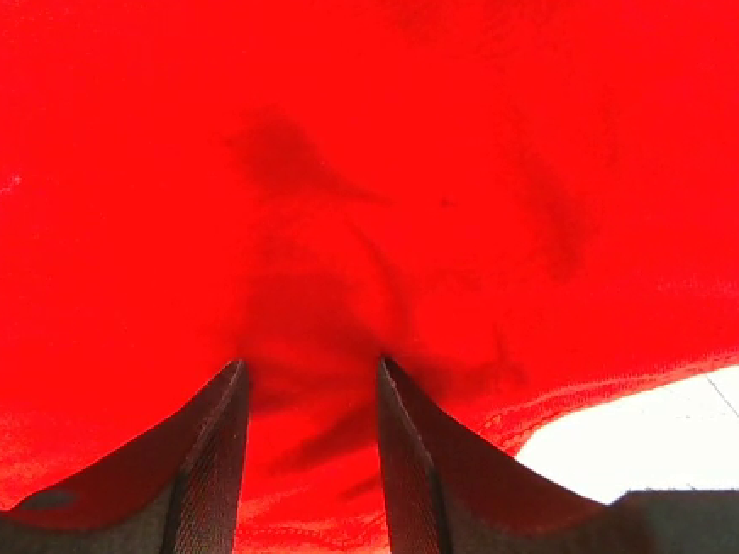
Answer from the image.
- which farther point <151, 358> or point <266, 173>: point <151, 358>
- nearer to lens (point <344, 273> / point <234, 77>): point <234, 77>
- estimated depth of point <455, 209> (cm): 13
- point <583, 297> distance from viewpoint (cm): 14
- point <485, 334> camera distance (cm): 14
